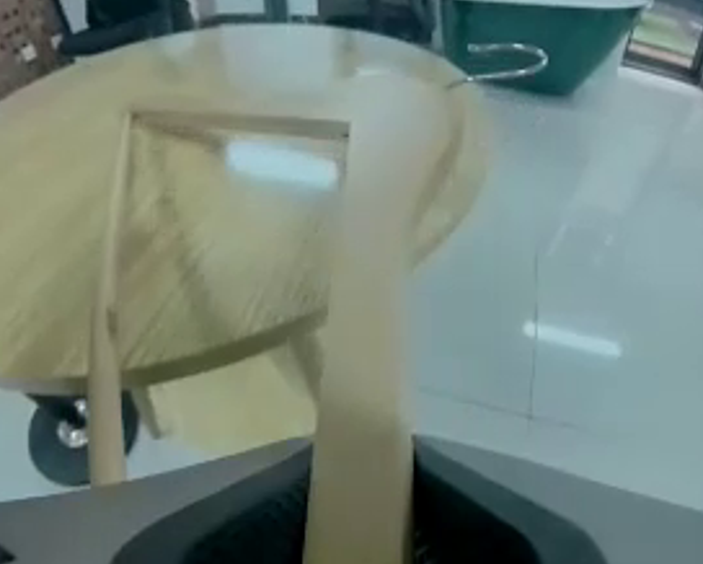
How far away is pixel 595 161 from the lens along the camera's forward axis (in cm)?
225.7

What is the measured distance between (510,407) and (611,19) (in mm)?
2825

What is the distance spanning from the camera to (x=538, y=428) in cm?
118.3

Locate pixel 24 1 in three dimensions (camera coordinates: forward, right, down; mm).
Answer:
(2452, -3008, -2432)

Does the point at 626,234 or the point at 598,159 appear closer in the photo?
the point at 626,234

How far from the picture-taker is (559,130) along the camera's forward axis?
8.252 feet

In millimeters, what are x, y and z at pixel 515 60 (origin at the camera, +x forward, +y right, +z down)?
(2715, 1313, -1740)

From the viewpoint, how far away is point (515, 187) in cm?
205.5

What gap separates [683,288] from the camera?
1.563 meters

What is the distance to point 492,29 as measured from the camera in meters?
2.570

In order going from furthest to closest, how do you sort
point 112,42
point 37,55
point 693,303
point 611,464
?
point 37,55, point 112,42, point 693,303, point 611,464

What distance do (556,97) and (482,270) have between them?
2316mm

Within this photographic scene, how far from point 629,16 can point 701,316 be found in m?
2.287

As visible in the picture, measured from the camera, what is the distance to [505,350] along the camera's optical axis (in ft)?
4.595

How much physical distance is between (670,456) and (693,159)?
2508mm

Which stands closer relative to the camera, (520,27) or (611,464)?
(611,464)

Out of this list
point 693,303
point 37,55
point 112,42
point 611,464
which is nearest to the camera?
point 611,464

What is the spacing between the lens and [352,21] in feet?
7.819

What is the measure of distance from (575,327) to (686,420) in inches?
21.66

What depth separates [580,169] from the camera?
2.182 metres

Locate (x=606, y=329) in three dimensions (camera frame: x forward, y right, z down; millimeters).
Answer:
(1426, 1011, 211)

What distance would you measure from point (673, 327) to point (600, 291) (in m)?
0.362

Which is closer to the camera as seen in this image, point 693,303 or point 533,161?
point 693,303
